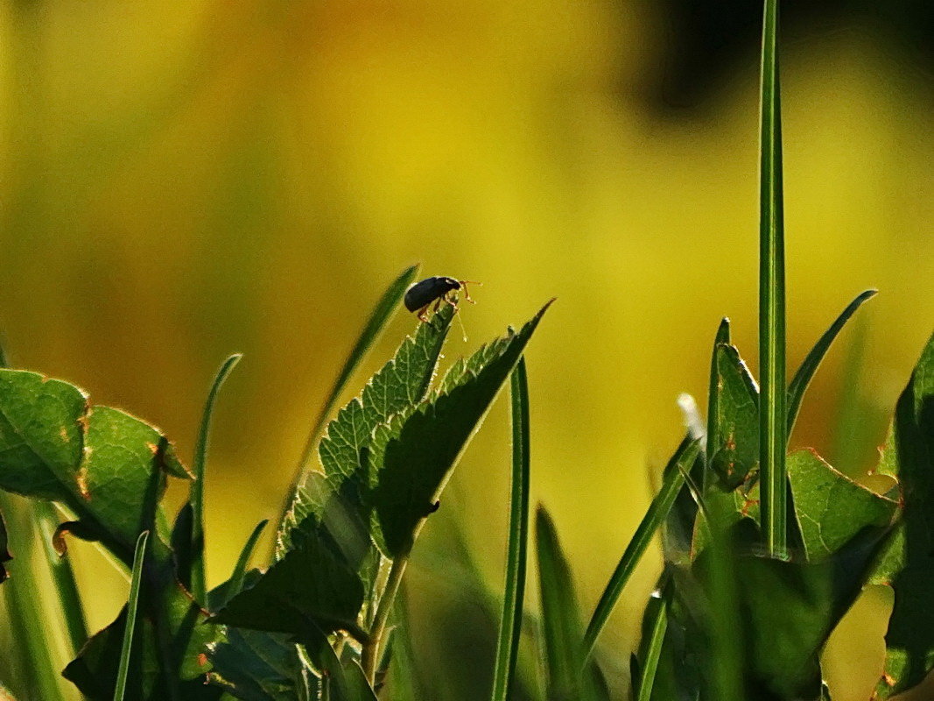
the curved grass blade at (200,485)/the plant stem at (382,618) farther from lens ... curved grass blade
the point at (32,414) distance from the beetle shell at (429,292) (mm) ... 41
true distance the curved grass blade at (200,485) to the broad green leaf at (357,442) (mm) ... 29
range to the broad green leaf at (357,442) (mm) ... 158
3D distance between the plant stem at (382,618) and the point at (864,514) (mm) ... 45
distance from camera to the beetle shell (mm) ... 171
sensor-to-point at (864,514) distance (mm) ... 153
